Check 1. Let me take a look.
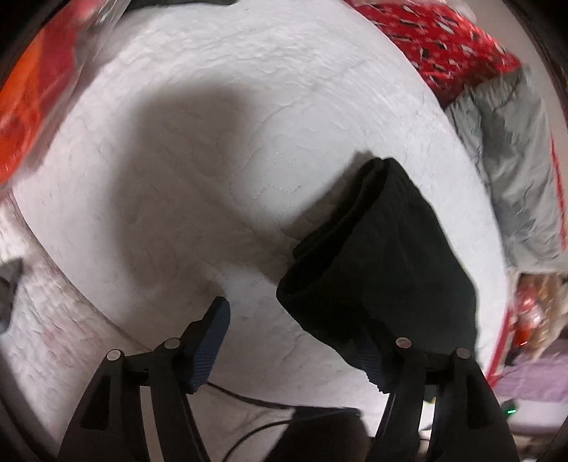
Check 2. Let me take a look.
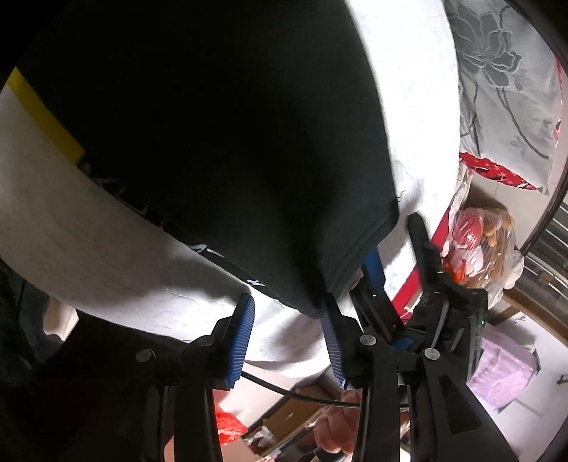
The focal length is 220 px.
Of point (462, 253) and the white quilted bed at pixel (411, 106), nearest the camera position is the white quilted bed at pixel (411, 106).
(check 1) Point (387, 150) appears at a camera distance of 179 mm.
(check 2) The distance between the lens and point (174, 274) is 99 mm.
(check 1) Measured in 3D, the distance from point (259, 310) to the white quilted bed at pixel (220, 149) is 99 mm.
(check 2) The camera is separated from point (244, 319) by 102 mm.
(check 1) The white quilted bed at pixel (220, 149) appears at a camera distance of 118 mm.
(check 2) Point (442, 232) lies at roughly 684 mm from the camera.
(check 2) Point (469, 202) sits 785 mm from the camera.
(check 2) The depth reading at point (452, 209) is 667 mm.
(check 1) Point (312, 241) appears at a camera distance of 137 mm.
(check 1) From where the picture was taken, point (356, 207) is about 143 mm away.
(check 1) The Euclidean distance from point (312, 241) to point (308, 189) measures 34 mm.
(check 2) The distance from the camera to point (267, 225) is 107 mm.
